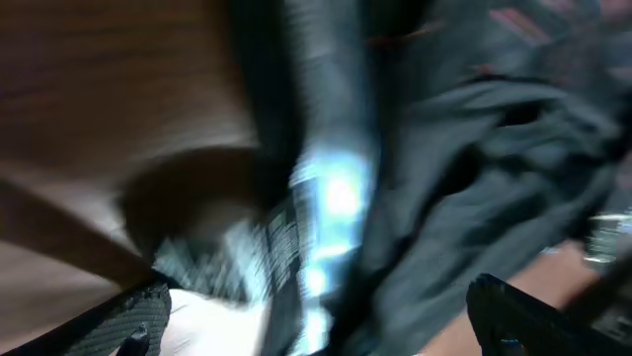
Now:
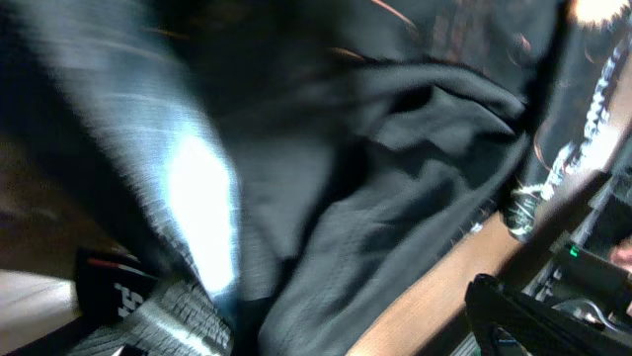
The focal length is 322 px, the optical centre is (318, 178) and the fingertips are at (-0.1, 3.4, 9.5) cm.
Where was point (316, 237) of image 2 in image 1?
[429, 223]
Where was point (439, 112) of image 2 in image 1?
[541, 129]
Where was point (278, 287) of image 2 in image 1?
[392, 261]
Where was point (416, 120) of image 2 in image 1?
[521, 133]
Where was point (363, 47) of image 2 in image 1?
[495, 65]
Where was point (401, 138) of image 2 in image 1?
[507, 147]
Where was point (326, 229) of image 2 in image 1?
[438, 218]
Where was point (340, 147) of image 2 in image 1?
[460, 147]
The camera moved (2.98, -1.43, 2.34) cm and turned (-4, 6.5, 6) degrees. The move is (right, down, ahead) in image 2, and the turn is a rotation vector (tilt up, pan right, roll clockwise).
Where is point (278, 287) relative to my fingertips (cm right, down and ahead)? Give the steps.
In image 1: (392, 261)
Lens distortion: small
With the camera's turn undone = (392, 261) rotated by (4, -6.5, -6) degrees = (360, 230)
Shift in x = 360 - 278 = 82 px
Pixels from centre = 360 - 318 = 42 px
Depth = (focal length · move right - pixels from centre · move ahead) / shift = (322 · 2.98 - 42 · 2.34) / 82 = (959.56 - 98.28) / 82 = 861.28 / 82 = 10.5 cm
Right of the camera = (x - centre x) · depth / focal length = (278 - 318) · 10.5 / 322 = -1.3 cm
Down from the camera = (y - centre y) · depth / focal length = (287 - 178) · 10.5 / 322 = 3.6 cm
Offset = (right, down, depth) - fingertips = (-1.3, 3.6, 10.5) - (-0.1, 3.4, 9.5) = (-1.2, 0.2, 1.0) cm
Is that point where the fingertips would close? maybe
